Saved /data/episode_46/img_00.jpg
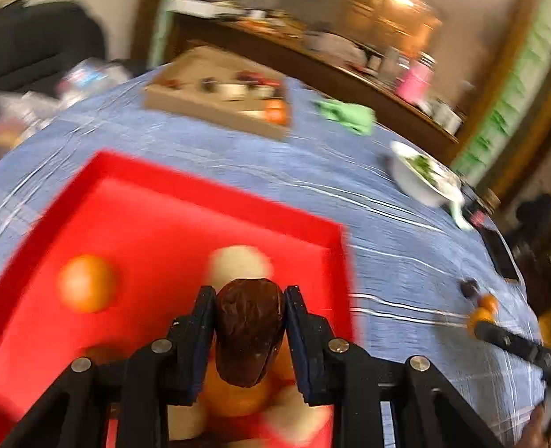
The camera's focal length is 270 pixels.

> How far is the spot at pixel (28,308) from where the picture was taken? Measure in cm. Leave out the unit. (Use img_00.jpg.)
11.6
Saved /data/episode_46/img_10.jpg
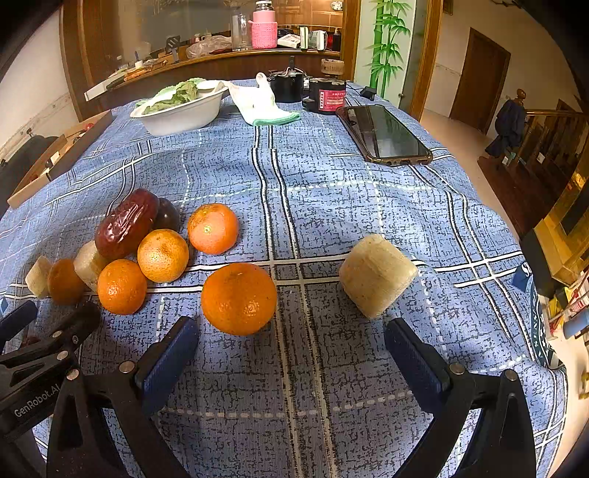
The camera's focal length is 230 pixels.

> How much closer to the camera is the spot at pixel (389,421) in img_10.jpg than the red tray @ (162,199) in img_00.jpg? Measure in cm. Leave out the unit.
14.6
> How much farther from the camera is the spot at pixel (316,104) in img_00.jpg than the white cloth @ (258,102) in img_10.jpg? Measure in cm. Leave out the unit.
31.8
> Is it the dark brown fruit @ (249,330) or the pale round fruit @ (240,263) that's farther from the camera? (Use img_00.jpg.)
pale round fruit
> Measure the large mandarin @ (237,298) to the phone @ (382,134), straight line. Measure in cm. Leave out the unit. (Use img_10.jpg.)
24.4
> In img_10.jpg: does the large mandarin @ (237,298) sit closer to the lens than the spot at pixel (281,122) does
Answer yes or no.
yes
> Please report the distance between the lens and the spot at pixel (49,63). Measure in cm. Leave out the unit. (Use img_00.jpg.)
60.2
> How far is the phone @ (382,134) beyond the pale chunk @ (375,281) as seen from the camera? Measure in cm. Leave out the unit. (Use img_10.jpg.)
12.7
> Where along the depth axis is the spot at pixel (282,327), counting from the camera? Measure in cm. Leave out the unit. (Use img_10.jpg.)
11.3
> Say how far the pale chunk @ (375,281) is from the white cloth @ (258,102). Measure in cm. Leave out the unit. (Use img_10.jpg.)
28.8
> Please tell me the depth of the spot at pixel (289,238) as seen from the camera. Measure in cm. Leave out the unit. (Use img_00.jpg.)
25.3
